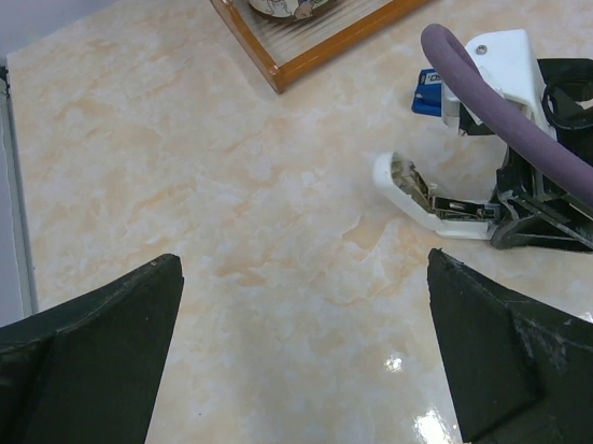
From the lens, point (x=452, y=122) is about 231 mm away.
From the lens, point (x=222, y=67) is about 489 mm away.
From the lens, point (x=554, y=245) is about 308 mm away.
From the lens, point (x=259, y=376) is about 358 mm away.
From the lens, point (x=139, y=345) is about 114 mm away.
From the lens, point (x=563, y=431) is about 70 mm away.
